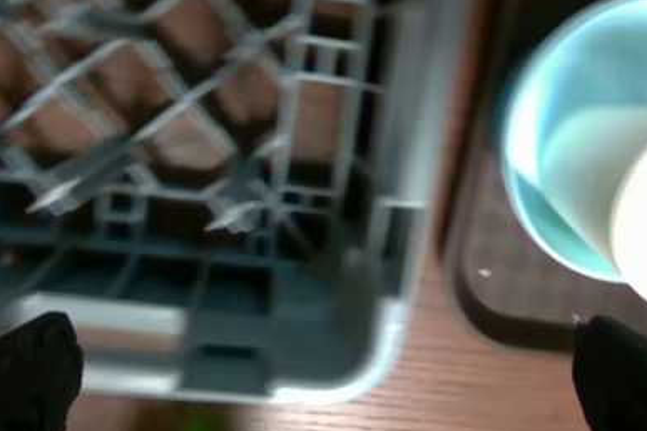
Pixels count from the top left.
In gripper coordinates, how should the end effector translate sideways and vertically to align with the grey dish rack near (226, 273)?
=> left by 4.3 centimeters, then down by 8.8 centimeters
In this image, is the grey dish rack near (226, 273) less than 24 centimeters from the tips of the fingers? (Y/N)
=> Y
